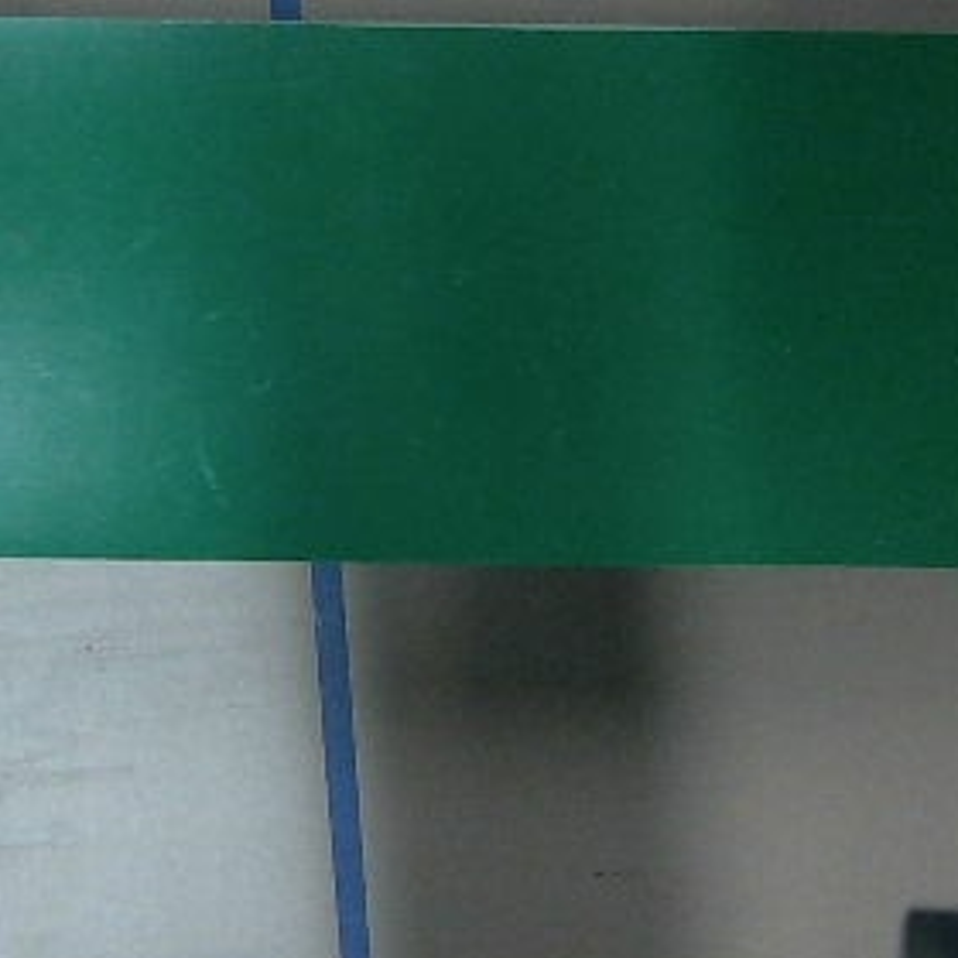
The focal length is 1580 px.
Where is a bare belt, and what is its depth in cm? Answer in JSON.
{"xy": [443, 292], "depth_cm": 44.5}
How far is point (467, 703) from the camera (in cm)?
52.0
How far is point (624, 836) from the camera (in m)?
0.52
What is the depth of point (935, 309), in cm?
44.8
